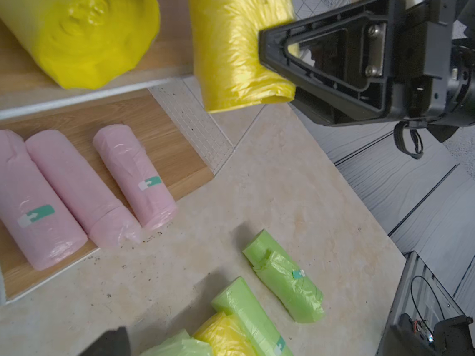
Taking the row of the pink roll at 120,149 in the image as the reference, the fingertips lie below it.
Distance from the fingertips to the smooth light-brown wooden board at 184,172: 356 millimeters.
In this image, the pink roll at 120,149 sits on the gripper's left.
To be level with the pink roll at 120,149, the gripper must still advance 258 millimeters.
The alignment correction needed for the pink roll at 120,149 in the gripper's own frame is 156 millimeters left and 36 millimeters down.
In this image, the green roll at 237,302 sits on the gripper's left.
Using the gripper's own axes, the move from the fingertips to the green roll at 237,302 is 14 millimeters left, 193 millimeters down and 181 millimeters forward.
